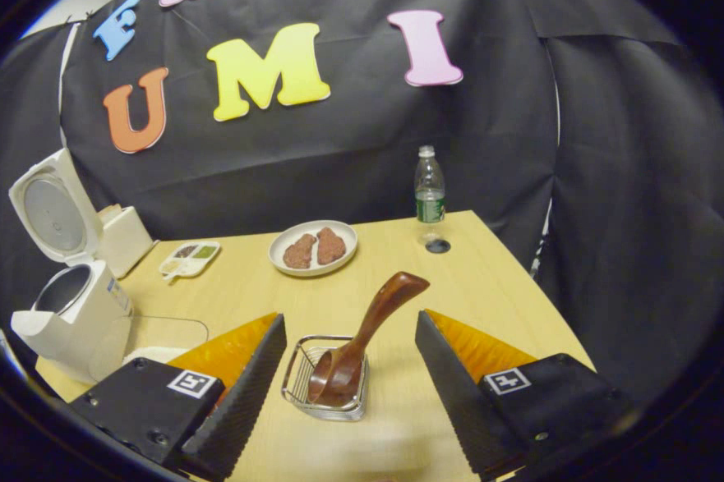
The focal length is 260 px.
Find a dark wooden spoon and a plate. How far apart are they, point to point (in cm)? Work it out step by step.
Dark wooden spoon: pixel (335, 374), depth ≈ 19.4 cm
Plate: pixel (306, 228), depth ≈ 64.0 cm
Gap in the image plane ≈ 15.2 cm
Depth gap = 64.0 - 19.4 = 44.6 cm
Total distance = √(gap in the image plane² + depth gap²) = √(15.2² + 44.6²) = 47.1 cm
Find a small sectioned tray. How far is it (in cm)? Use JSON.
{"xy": [190, 257], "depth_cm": 59.1}
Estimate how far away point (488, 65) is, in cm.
57.6
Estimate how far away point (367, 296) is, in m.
0.415
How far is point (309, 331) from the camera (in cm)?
35.9
